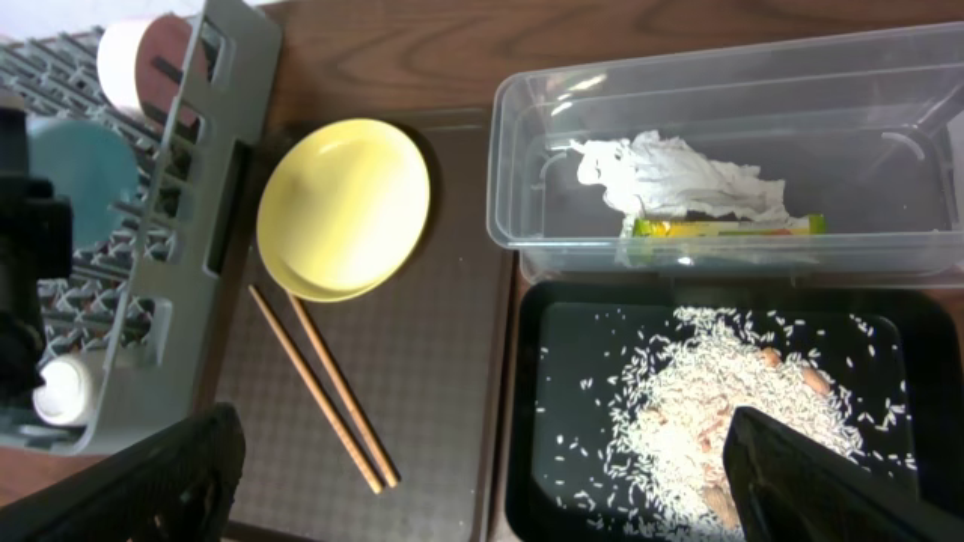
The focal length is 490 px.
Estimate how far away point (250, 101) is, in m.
0.536
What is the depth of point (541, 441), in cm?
37.7
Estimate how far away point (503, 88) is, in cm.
34.7
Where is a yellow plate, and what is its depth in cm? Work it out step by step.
Location: (342, 211)
Edge pixels: (274, 278), (411, 141)
Size in the image = sqrt((411 - 274)^2 + (278 - 141)^2) = 194 px
Real size: about 18.7 cm
Distance = focal length * real size / size in the image = 490 * 18.7 / 194 = 47.2 cm
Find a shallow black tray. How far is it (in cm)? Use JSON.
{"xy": [564, 341], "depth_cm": 39.2}
